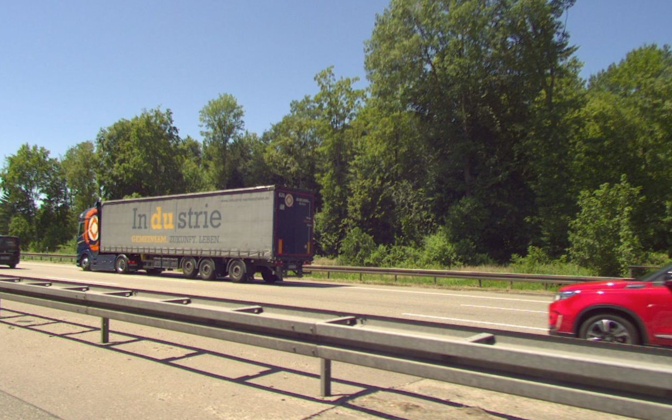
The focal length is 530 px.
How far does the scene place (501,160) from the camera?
47.3m

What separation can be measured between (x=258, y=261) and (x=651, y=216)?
29.1 m

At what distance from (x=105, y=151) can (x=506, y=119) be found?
2186 inches

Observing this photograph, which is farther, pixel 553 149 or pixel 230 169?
pixel 230 169

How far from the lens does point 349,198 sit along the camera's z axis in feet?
72.6

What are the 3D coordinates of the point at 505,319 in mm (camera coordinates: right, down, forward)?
(3702, 2347, 11963)

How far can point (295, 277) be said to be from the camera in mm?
23181

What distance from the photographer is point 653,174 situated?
4221 cm

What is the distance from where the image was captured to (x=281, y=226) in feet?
69.5

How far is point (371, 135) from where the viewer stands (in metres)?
67.2

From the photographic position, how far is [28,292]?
800 centimetres

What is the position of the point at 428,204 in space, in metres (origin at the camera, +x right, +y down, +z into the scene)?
(8.75, -0.48, 51.89)

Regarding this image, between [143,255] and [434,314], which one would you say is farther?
[143,255]

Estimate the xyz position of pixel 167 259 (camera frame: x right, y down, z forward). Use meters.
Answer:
(-8.48, 2.44, 26.10)

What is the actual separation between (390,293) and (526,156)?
96.9 ft

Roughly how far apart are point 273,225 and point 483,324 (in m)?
12.0

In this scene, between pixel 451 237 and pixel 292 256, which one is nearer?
pixel 292 256

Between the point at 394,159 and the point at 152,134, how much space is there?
2959 cm

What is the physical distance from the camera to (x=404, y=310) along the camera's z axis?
43.9 ft

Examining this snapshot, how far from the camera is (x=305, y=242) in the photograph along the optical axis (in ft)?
66.7

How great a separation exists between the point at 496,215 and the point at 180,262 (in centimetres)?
3008

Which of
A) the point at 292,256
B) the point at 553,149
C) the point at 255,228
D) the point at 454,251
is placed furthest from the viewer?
the point at 454,251

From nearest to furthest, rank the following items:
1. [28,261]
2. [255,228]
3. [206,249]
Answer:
[255,228]
[206,249]
[28,261]
